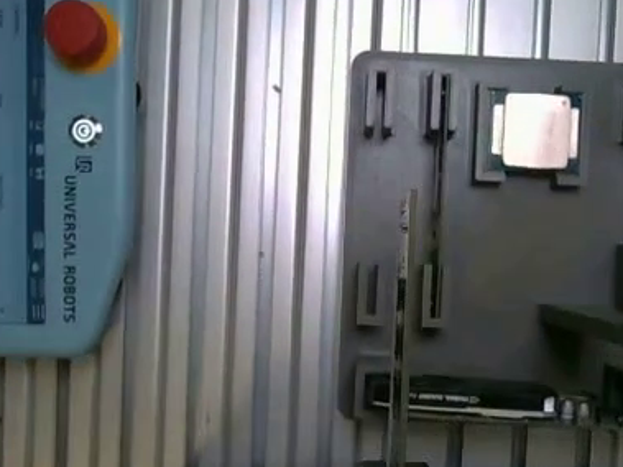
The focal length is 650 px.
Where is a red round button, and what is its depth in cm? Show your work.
Pixel: (74, 27)
Edges: (45, 32), (107, 32)
Apparent span = 107 - 45 = 62 px
True span: about 3.0 cm
Distance from the camera = focal length * true span / apparent span = 650 * 3.0 / 62 = 31.5 cm
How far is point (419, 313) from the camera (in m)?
0.37
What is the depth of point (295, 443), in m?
0.39
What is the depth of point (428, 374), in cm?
38.1
